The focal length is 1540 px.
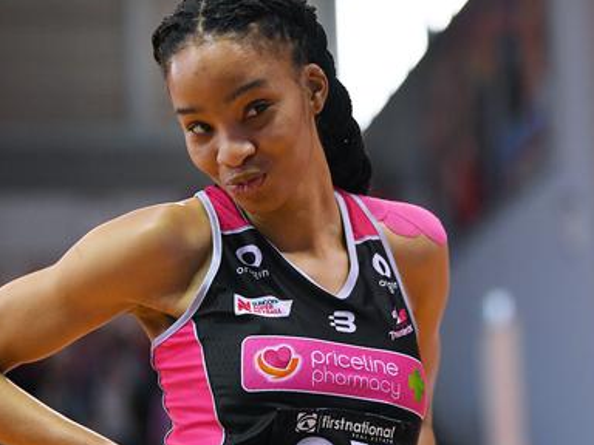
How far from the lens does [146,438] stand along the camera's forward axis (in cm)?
1562

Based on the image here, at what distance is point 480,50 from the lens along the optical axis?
15052 mm

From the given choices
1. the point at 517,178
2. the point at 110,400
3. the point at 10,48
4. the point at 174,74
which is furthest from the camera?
the point at 10,48

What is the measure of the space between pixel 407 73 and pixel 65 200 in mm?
4766

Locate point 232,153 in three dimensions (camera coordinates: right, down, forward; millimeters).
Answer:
(-113, -121, 2711)

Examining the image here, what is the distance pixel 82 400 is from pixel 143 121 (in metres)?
4.72

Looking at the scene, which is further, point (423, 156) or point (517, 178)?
point (423, 156)

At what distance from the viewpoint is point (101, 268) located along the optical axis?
272cm

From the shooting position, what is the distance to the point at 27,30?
19727 mm

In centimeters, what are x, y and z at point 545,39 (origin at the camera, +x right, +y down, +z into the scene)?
(201, -149, 1263)

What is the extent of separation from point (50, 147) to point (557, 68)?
361 inches

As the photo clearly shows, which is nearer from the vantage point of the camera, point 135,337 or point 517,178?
point 517,178

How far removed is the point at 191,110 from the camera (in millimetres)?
2723

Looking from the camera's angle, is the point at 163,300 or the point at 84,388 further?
the point at 84,388

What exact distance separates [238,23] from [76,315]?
0.60 meters

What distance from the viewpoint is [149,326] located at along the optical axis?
2.90 metres

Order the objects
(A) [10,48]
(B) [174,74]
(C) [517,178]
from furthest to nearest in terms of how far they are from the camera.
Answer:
1. (A) [10,48]
2. (C) [517,178]
3. (B) [174,74]

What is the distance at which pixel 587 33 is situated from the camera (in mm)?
11542

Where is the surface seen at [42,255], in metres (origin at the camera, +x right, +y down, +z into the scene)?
(-3.20, 0.42, 19.32)

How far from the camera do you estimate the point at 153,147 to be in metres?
19.9

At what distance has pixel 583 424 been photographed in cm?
1188

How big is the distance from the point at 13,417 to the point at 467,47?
13292 mm

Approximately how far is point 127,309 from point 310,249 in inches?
14.5
